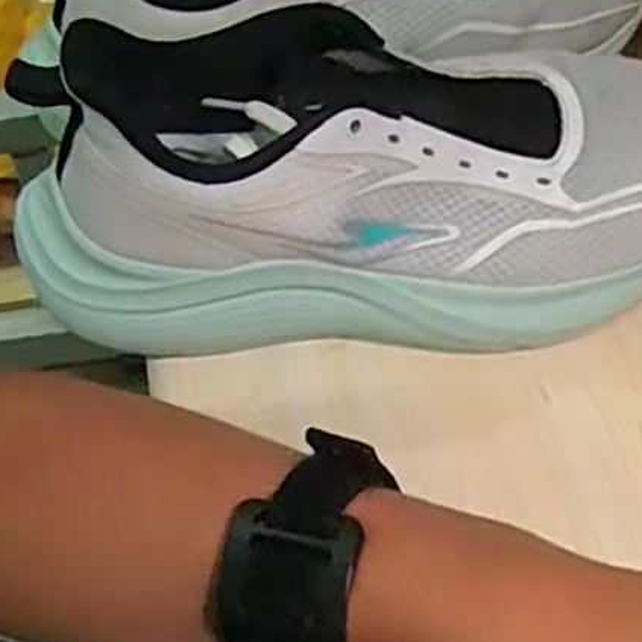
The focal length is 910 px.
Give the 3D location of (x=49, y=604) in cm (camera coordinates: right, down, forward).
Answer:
(-8.3, 8.6, 28.0)

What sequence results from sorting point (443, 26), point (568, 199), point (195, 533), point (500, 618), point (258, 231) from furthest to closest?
point (443, 26) → point (568, 199) → point (258, 231) → point (195, 533) → point (500, 618)

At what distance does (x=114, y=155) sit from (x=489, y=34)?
182mm

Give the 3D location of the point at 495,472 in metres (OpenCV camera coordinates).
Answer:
(0.062, 0.054, 0.344)

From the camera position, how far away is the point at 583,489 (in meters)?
0.346

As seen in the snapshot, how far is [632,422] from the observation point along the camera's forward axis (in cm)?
35.4

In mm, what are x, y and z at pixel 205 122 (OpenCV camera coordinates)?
(-46, -79, 355)

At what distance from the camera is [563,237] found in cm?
34.5

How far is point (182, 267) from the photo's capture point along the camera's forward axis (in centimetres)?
32.4

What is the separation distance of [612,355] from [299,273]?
0.125 m

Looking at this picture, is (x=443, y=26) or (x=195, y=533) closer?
(x=195, y=533)

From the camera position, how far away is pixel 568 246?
0.345 metres

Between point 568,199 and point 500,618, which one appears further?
point 568,199

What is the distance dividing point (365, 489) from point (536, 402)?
0.111 metres

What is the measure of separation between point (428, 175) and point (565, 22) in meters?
0.121

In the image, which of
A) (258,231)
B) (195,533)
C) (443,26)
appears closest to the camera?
(195,533)

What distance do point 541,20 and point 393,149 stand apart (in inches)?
4.75

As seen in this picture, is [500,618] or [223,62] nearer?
[500,618]

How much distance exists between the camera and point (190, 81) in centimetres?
33.6

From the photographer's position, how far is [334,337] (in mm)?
364

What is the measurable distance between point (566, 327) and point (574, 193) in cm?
5.1

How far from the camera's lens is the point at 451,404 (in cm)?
35.1

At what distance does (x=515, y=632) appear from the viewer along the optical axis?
0.234 metres
